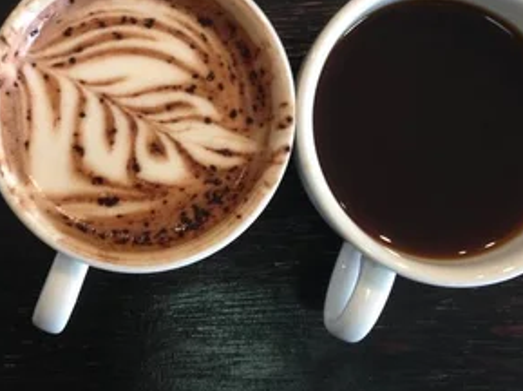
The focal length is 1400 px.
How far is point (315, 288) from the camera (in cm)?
42.6
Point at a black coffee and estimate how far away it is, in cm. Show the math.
Location: (438, 127)
Edges: (370, 17), (507, 238)
Size in pixels = sqrt((507 - 370)^2 + (238 - 17)^2) = 260 px
Physical size: about 7.7 cm
Distance = focal length * physical size / size in pixels = 1400 * 7.7 / 260 = 41.5 cm
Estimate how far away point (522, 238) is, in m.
0.408
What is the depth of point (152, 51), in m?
0.419
